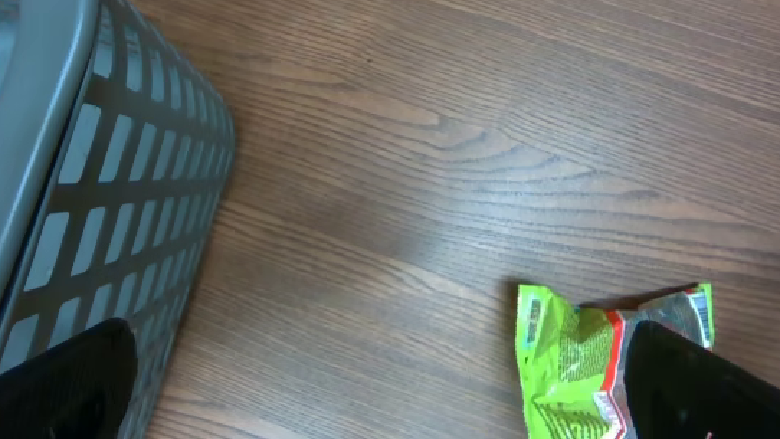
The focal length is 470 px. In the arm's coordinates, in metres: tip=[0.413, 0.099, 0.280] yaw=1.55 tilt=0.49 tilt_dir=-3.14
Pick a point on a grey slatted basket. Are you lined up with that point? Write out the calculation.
Grey slatted basket: at (102, 252)
Where the gripper would land: (379, 236)
Gap right in the picture ≈ -0.110 m
Gap up in the picture ≈ 0.008 m, ignoring height (the point only appears below the landing spot because of the viewpoint)
Picture right, in the arm's axes = (cos(yaw), sin(yaw)) = (cos(1.55), sin(1.55)) = (0.021, 1.000)
Picture up, in the arm's axes = (-sin(yaw), cos(yaw)) = (-1.000, 0.021)
Move = gap right × picture right + gap up × picture up = -0.110 × (0.021, 1.000) + 0.008 × (-1.000, 0.021) = (-0.010, -0.110) m
New position = tip + move = (0.413, 0.099) + (-0.010, -0.110) = (0.403, -0.011) m
Distance to move = √((-0.010)² + (-0.110)²) = 0.110 m
Lined up (within 0.02 m)? 0.110 ≥ 0.02, so no
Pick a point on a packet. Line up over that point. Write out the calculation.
Packet: at (572, 338)
Where the gripper would land: (379, 236)
Gap right in the picture ≈ 0.147 m
Gap up in the picture ≈ -0.075 m
Picture right, in the arm's axes = (cos(yaw), sin(yaw)) = (cos(1.55), sin(1.55)) = (0.021, 1.000)
Picture up, in the arm's axes = (-sin(yaw), cos(yaw)) = (-1.000, 0.021)
Move = gap right × picture right + gap up × picture up = 0.147 × (0.021, 1.000) + (-0.075) × (-1.000, 0.021) = (0.078, 0.145) m
New position = tip + move = (0.413, 0.099) + (0.078, 0.145) = (0.491, 0.244) m
Distance to move = √(0.078² + 0.145²) = 0.165 m
Lined up already (within 0.02 m)? 0.165 ≥ 0.02, so no
